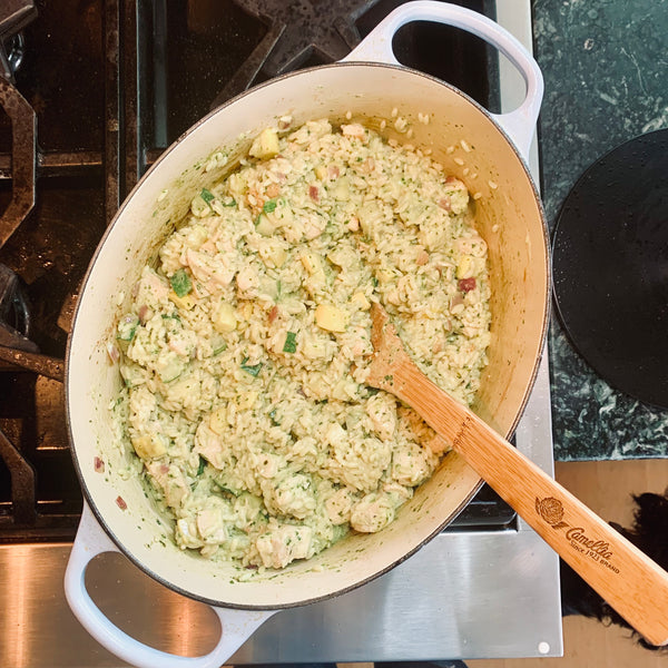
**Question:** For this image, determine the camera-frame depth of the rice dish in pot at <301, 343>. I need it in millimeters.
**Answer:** about 573 mm

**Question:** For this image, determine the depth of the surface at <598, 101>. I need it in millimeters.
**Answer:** about 669 mm

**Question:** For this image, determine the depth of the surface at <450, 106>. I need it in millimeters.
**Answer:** about 563 mm

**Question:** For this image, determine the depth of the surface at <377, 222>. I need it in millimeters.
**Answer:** about 583 mm

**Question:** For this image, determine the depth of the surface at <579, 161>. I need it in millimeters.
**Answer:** about 666 mm

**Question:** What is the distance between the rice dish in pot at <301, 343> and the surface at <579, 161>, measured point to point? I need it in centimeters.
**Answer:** about 22.9 cm

